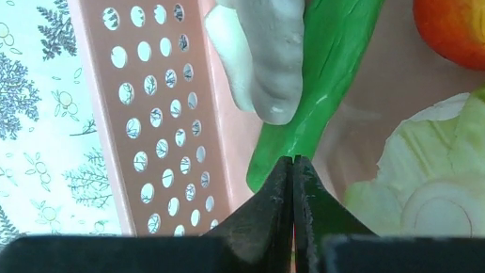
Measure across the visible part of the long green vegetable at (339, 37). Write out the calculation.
Physical size ≈ 2.9 cm
Edges: (305, 23), (365, 48)
Size in pixels = √((365 − 305)² + (48 − 23)²) = 65 px
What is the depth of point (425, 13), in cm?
15.7
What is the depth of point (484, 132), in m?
0.131
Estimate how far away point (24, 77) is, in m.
0.266
